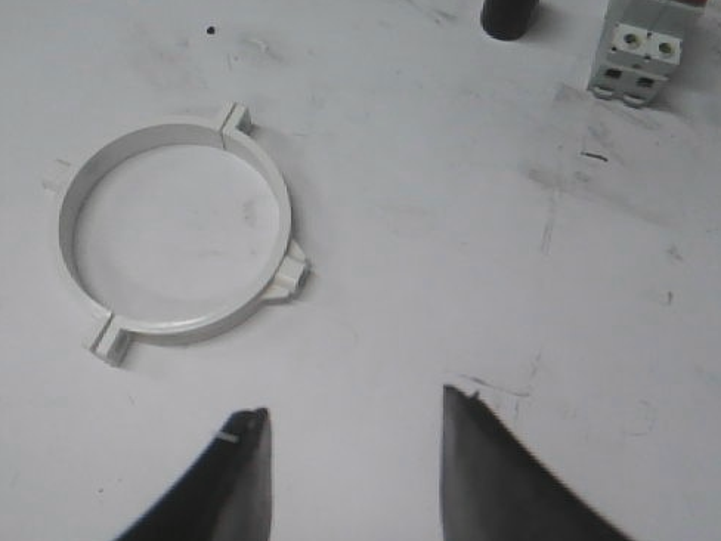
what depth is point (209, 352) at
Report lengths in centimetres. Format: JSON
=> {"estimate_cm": 36.4}
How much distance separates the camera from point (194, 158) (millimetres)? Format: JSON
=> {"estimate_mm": 401}
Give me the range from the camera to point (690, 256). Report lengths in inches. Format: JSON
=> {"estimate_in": 15.4}
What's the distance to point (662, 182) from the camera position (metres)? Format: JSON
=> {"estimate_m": 0.405}
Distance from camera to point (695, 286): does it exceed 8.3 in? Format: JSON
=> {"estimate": true}
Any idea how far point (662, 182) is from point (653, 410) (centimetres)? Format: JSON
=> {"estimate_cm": 12.7}
